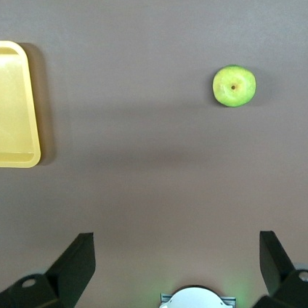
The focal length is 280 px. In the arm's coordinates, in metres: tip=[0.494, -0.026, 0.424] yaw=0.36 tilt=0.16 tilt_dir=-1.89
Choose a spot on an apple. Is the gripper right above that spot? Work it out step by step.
Apple: pixel (234, 85)
Spot straight below the gripper: (208, 114)
Error right in the image ≈ 0.048 m
Error up in the image ≈ 0.063 m
Image right, in the arm's axes = (cos(yaw), sin(yaw)) = (cos(0.36), sin(0.36)) = (0.936, 0.352)
Image up, in the arm's axes = (-sin(yaw), cos(yaw)) = (-0.352, 0.936)
Move = error right × image right + error up × image up = 0.048 × (0.936, 0.352) + 0.063 × (-0.352, 0.936) = (0.023, 0.076) m
Target = tip + move = (0.494, -0.026) + (0.023, 0.076) = (0.517, 0.050) m
Length of the move = √(0.023² + 0.076²) = 0.079 m
Lined up (within 0.02 m)? 0.079 ≥ 0.02, so no
